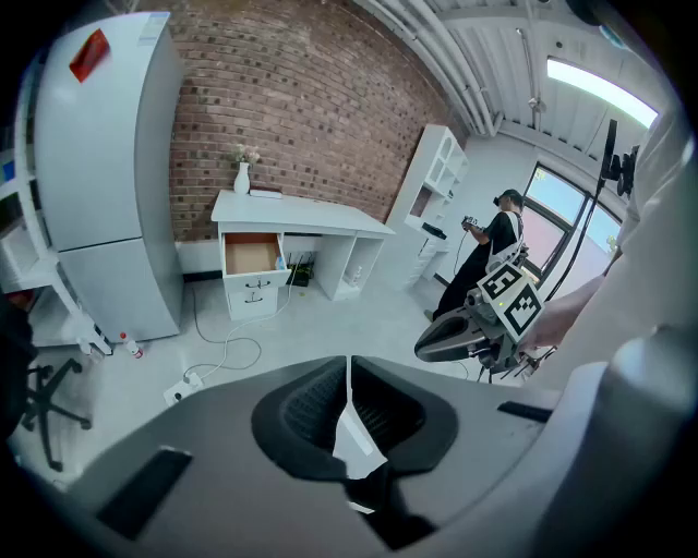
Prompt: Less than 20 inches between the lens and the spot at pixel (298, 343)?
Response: no

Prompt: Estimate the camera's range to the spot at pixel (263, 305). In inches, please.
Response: 41.7 inches

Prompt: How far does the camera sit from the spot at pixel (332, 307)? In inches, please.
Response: 57.3 inches

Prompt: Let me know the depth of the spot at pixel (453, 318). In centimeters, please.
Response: 24.5 centimeters

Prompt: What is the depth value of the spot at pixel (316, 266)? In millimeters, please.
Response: 1589 millimeters

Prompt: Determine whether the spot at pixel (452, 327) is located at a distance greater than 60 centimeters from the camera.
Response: no

